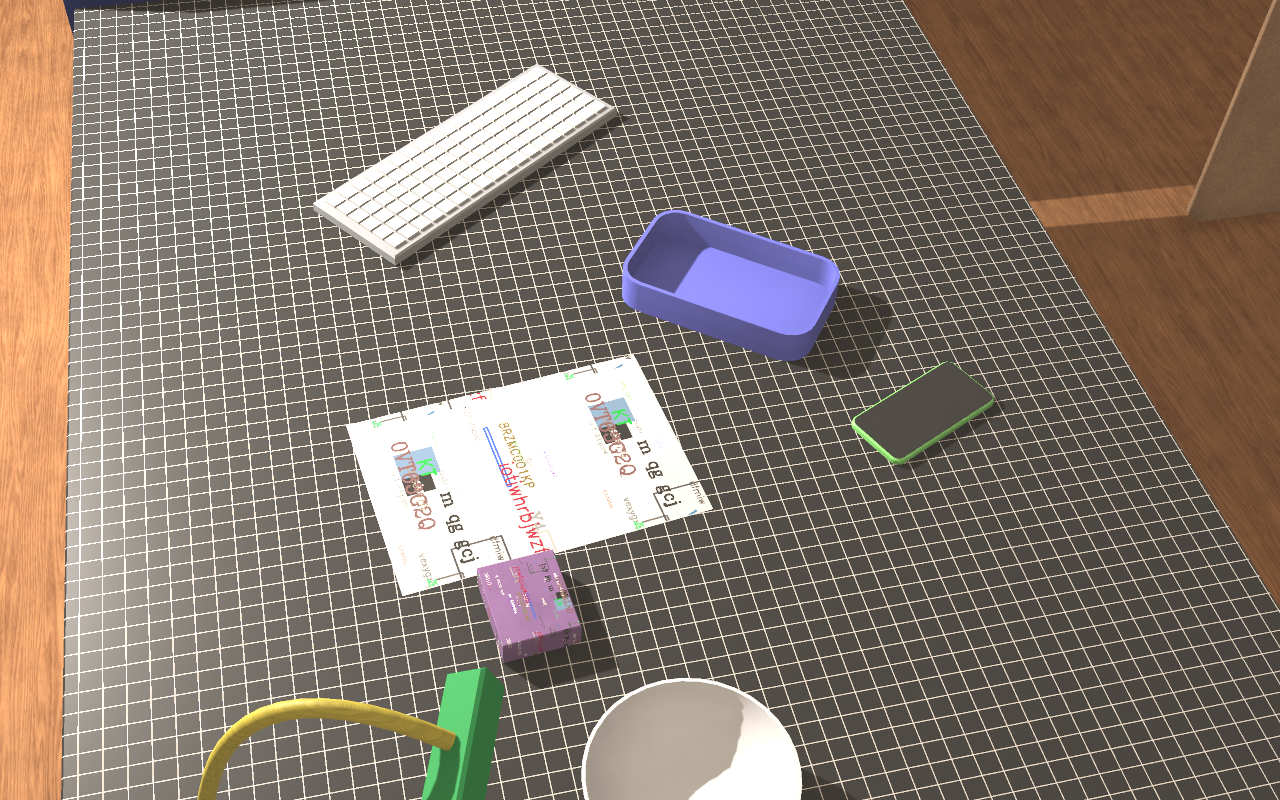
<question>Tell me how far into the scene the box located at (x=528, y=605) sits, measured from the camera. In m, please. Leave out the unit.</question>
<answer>1.29</answer>
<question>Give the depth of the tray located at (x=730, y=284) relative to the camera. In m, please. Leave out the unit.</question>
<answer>1.60</answer>
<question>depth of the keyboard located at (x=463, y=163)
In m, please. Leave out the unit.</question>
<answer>1.69</answer>
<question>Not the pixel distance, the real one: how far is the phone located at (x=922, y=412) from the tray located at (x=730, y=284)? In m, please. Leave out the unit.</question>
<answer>0.26</answer>
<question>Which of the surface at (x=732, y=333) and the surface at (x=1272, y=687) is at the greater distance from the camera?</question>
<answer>surface at (x=732, y=333)</answer>
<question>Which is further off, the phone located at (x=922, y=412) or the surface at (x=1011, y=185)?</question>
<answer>surface at (x=1011, y=185)</answer>
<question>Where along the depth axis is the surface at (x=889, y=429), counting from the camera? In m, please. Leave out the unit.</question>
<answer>1.46</answer>
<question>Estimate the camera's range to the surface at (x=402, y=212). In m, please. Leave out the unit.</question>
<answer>1.63</answer>
